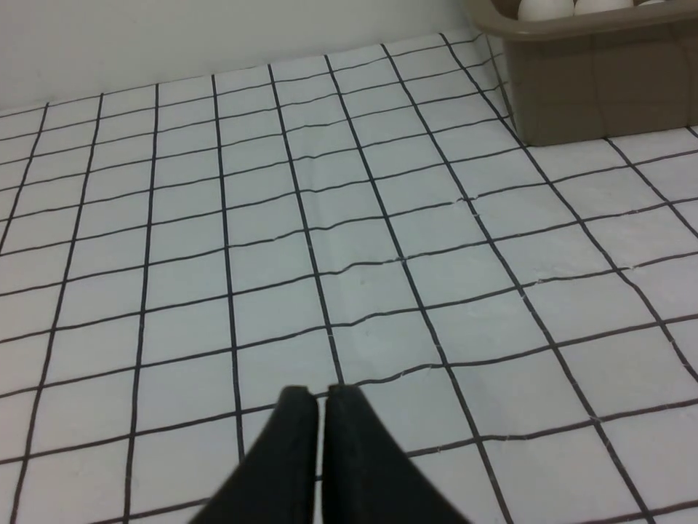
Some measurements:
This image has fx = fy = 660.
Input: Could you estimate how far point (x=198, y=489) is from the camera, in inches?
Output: It's 10.1 in away.
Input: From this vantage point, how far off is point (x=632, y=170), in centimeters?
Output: Estimated at 38.7 cm.
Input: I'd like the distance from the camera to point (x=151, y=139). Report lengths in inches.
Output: 18.7 in.
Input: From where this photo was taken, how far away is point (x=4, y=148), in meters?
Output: It's roughly 0.486 m from the lens.
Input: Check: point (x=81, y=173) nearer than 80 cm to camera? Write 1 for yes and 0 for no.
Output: 1
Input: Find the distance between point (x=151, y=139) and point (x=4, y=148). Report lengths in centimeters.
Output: They're about 11.7 cm apart.
